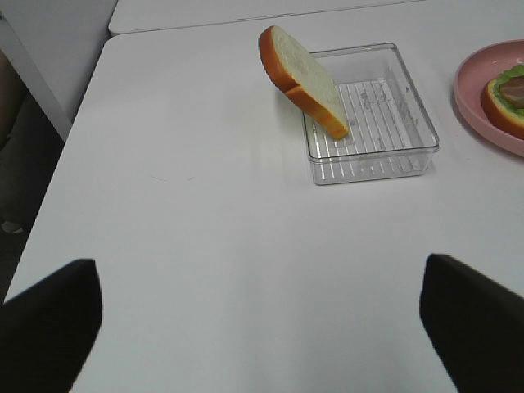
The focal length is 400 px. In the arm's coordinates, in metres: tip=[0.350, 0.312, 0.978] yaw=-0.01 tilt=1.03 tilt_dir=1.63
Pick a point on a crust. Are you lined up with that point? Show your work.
Crust: at (501, 118)
Spot straight below the gripper: below the picture
Gap right in the picture ≈ 0.251 m
Gap up in the picture ≈ 0.285 m
Picture right, in the arm's axes = (cos(yaw), sin(yaw)) = (cos(-0.01), sin(-0.01)) = (1.000, -0.010)
Picture up, in the arm's axes = (-sin(yaw), cos(yaw)) = (0.010, 1.000)
Move = gap right · picture right + gap up · picture up = 0.251 · (1.000, -0.010) + 0.285 · (0.010, 1.000) = (0.254, 0.282) m
Target = tip + move = (0.350, 0.312) + (0.254, 0.282) = (0.604, 0.594) m
Length of the move = √(0.254² + 0.282²) = 0.380 m
Lined up (within 0.02 m)? 0.380 ≥ 0.02, so no
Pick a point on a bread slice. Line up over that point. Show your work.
Bread slice: at (293, 70)
Spot straight below the gripper: below the picture
Gap right in the picture ≈ 0.022 m
Gap up in the picture ≈ 0.308 m
Picture right, in the arm's axes = (cos(yaw), sin(yaw)) = (cos(-0.01), sin(-0.01)) = (1.000, -0.010)
Picture up, in the arm's axes = (-sin(yaw), cos(yaw)) = (0.010, 1.000)
Move = gap right · picture right + gap up · picture up = 0.022 · (1.000, -0.010) + 0.308 · (0.010, 1.000) = (0.025, 0.308) m
Target = tip + move = (0.350, 0.312) + (0.025, 0.308) = (0.375, 0.620) m
Length of the move = √(0.025² + 0.308²) = 0.309 m
Lined up before the move (within 0.02 m)? 0.309 ≥ 0.02, so no
